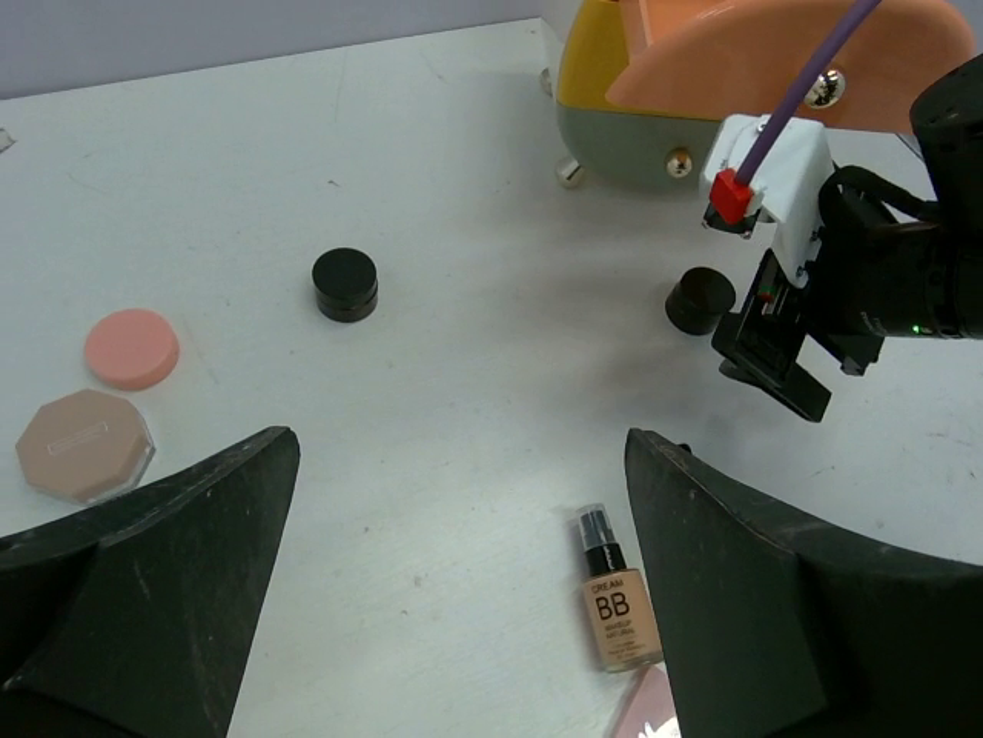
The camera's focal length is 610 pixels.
<question>To grasp the pink round puff at pixel (x=132, y=348), what opening width is needed, in cm?</question>
<answer>5.8 centimetres</answer>
<question>Let me check the distance from the BB bottle at pixel (x=615, y=603) to the beige octagonal compact at pixel (x=85, y=443). Give it in cm.</question>
<answer>32.3 centimetres</answer>
